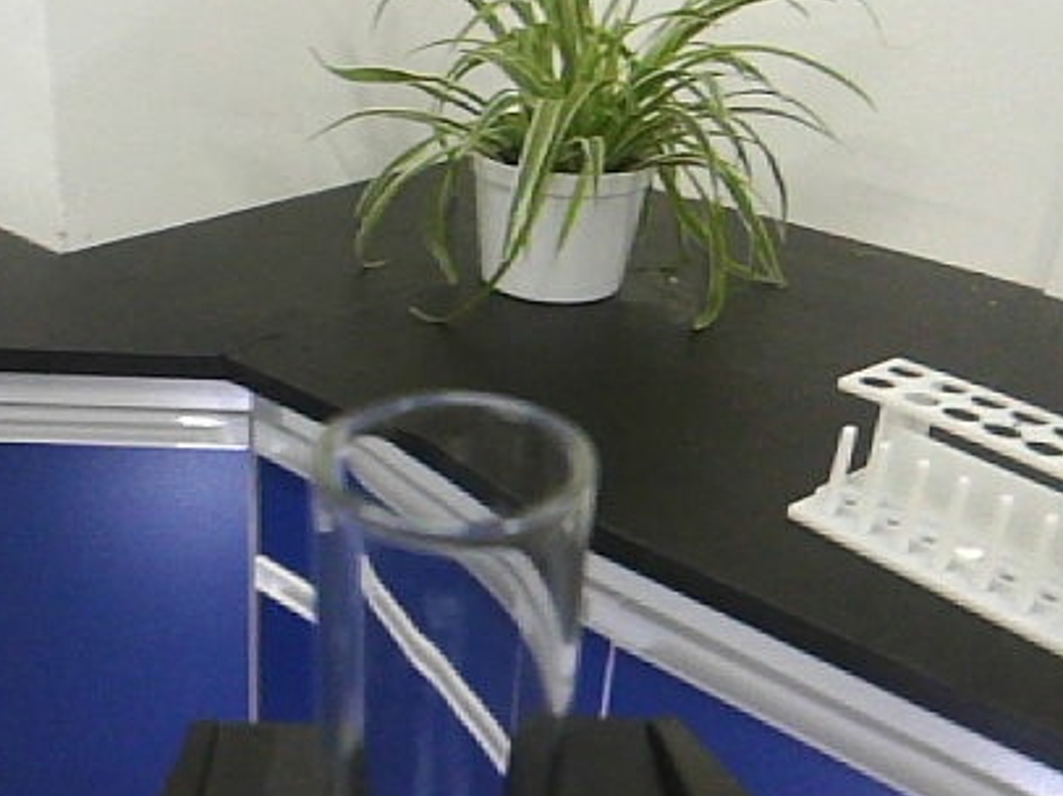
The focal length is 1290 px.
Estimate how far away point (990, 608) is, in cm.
78.8
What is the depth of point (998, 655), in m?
0.76
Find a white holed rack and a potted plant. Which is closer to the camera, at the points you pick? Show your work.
White holed rack: at (959, 504), depth ≈ 83.4 cm
Potted plant: at (579, 103), depth ≈ 108.6 cm
Depths: 83.4 < 108.6
Closer: white holed rack
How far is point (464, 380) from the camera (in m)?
1.06
